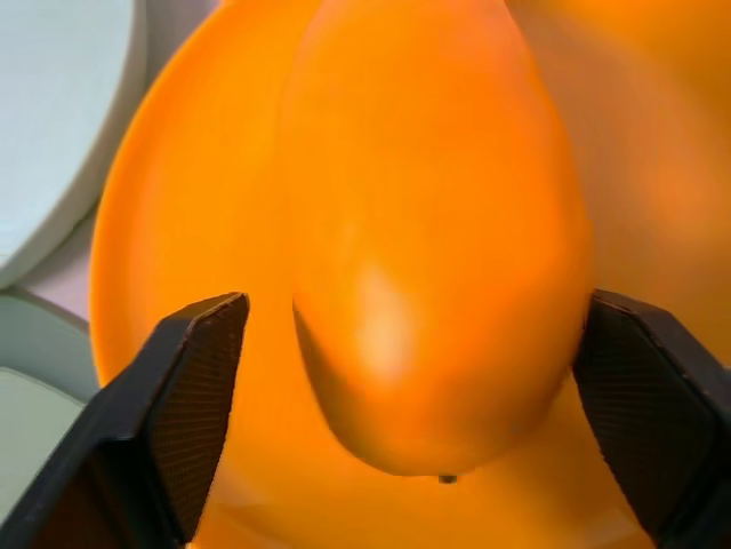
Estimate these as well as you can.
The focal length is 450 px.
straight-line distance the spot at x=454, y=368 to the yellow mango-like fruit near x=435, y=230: 0.02 m
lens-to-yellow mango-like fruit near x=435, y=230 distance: 0.07 m
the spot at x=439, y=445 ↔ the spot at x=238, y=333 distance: 0.04 m
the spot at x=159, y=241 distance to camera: 0.14 m
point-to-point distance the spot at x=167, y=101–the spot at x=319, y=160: 0.09 m
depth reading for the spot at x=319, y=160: 0.08 m
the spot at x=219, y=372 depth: 0.08 m
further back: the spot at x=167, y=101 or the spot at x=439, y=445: the spot at x=167, y=101
